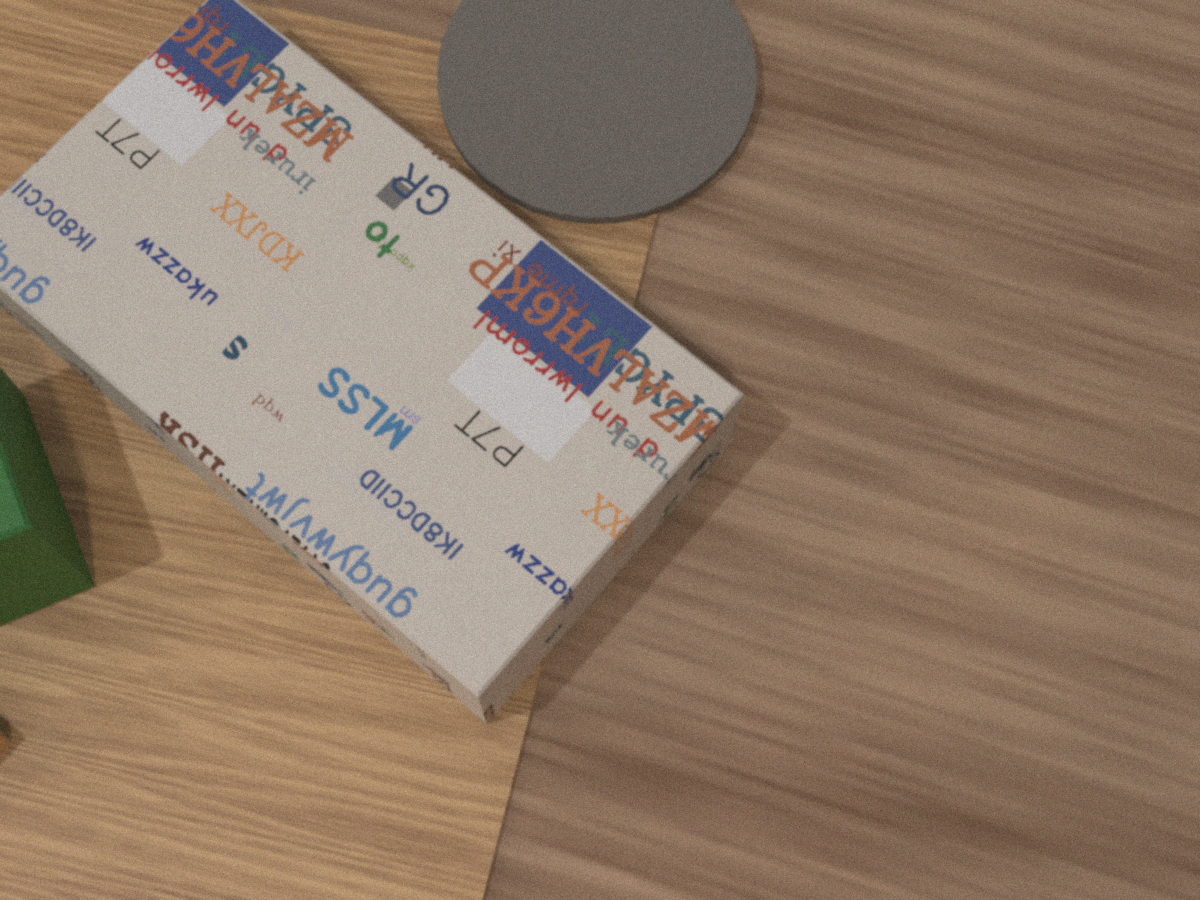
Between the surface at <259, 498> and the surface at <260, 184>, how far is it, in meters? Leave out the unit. 0.084
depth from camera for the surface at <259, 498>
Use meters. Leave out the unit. 0.430
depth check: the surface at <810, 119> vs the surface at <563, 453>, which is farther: surface at <810, 119>
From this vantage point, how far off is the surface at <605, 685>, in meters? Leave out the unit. 0.456
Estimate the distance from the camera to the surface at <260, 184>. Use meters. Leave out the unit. 0.457
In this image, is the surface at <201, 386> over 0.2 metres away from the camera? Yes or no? Yes.
